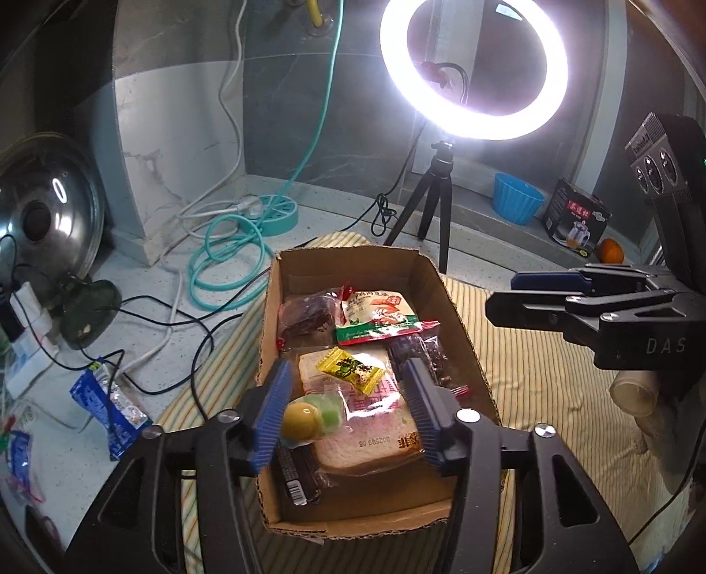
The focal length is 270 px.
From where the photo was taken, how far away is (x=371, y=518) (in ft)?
0.52

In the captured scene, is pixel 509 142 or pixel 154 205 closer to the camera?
pixel 154 205

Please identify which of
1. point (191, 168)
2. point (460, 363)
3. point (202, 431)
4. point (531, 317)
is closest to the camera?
point (202, 431)

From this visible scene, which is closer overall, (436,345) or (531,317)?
(531,317)

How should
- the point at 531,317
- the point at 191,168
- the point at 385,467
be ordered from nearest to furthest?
the point at 531,317 → the point at 385,467 → the point at 191,168

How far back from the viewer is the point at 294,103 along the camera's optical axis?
42.0 cm

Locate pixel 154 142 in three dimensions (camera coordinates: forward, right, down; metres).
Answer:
(0.296, -0.305, -0.240)

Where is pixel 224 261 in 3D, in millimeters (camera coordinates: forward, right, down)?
(402, -198, -54)

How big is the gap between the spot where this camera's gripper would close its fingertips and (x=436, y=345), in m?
0.12

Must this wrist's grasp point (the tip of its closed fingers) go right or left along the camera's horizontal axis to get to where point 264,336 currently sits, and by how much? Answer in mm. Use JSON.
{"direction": "left", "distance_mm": 67}

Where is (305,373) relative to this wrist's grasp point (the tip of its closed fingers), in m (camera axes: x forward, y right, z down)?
(0.082, -0.035, 0.028)

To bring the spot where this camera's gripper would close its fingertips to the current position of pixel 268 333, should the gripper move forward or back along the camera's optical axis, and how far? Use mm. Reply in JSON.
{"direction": "forward", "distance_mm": 87}

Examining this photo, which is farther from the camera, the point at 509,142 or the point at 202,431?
the point at 509,142

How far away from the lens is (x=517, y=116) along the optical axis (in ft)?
0.82

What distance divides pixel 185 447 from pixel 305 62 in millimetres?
553

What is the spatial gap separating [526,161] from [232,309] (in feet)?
2.08

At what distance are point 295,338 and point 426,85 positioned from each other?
1.103 feet

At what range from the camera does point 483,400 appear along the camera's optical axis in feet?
0.61

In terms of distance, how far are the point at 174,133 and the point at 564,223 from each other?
0.72 meters

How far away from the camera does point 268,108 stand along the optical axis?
43.8 cm

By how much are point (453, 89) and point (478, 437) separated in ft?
1.58

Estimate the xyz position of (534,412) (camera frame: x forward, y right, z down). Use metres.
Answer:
(0.233, 0.207, 0.131)

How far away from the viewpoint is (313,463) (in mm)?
159

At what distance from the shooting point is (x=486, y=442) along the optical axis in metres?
0.06

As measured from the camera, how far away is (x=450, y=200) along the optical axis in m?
0.37

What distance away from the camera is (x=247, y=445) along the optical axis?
0.07 m

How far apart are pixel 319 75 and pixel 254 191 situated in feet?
0.99
